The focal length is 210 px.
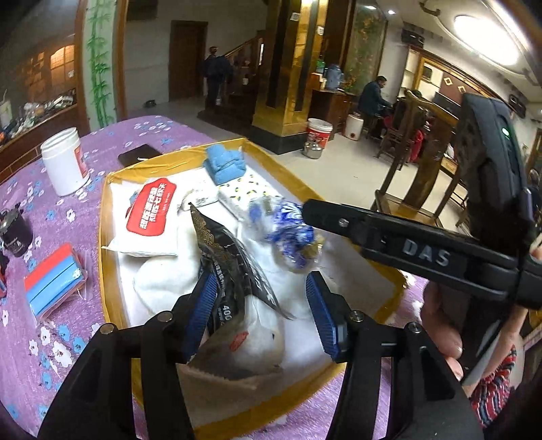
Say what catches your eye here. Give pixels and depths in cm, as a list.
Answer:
- red label [152,210]: 18.4 cm
- black foil pouch [234,267]: 12.3 cm

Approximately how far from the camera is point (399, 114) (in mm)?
2130

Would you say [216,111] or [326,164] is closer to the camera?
[326,164]

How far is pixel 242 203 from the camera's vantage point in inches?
9.14

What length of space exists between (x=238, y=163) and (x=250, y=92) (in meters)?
3.004

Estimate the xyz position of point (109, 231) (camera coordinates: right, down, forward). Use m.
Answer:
(-0.170, 0.010, 0.191)

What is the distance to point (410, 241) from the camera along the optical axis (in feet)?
0.226

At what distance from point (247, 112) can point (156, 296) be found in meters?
2.734

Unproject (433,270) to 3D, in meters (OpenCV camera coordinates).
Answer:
(0.070, 0.019, 0.061)

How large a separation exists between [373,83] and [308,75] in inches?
63.10

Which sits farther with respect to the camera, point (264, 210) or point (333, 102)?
point (333, 102)

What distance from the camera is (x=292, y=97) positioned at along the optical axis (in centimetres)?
180.2

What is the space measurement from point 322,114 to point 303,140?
0.506 m

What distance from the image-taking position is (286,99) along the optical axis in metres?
1.772

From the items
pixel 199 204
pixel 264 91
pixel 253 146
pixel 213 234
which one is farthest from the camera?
pixel 264 91

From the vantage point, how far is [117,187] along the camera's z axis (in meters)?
0.251

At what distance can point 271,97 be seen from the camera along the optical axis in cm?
186.2

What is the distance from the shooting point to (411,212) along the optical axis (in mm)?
807
